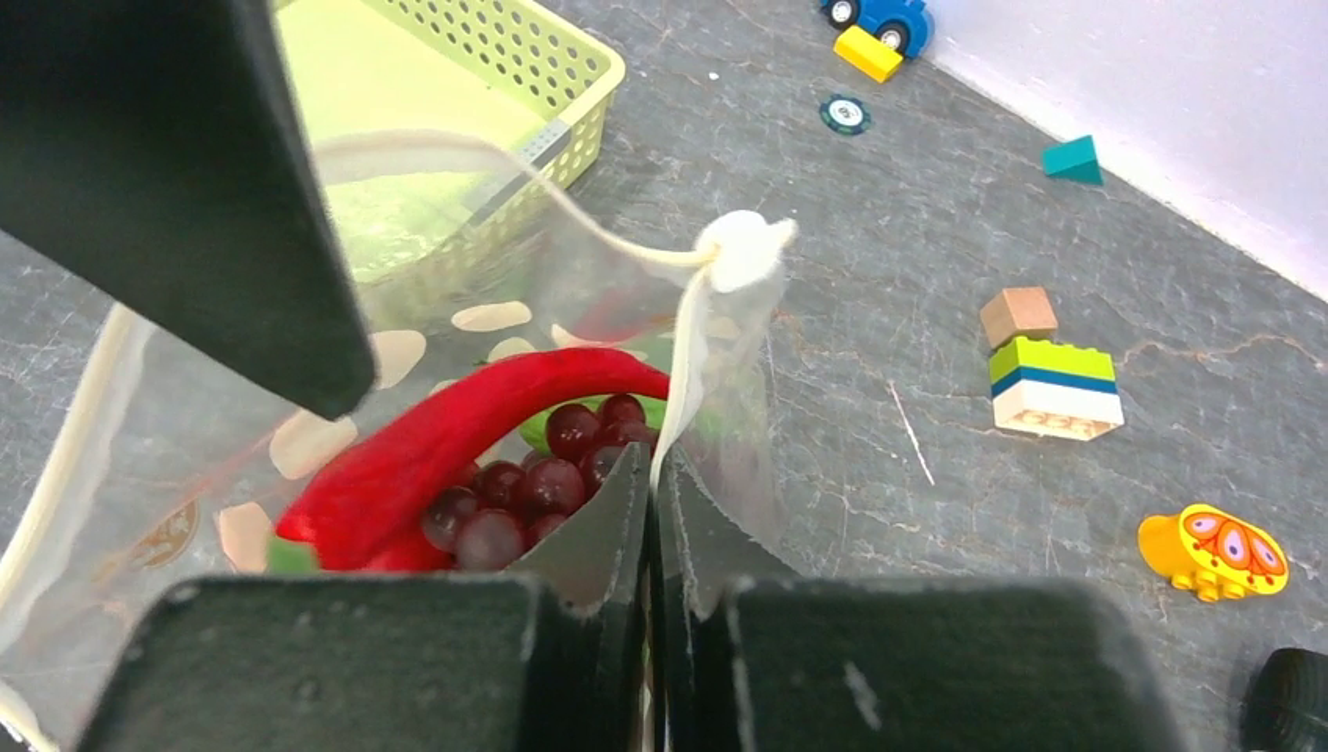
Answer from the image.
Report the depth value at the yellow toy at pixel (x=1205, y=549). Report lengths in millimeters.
About 375 millimeters from the camera.
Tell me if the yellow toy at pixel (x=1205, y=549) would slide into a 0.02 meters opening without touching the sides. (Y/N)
N
